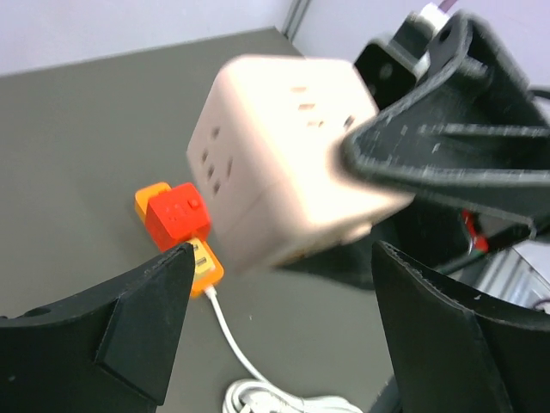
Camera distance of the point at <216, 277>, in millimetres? 429 millimetres or so.
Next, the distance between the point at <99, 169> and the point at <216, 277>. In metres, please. Roughly 0.232 metres in a straight line.
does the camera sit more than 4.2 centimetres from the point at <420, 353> yes
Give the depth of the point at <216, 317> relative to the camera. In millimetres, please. I'd estimate 431 millimetres.
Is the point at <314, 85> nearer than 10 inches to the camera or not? yes
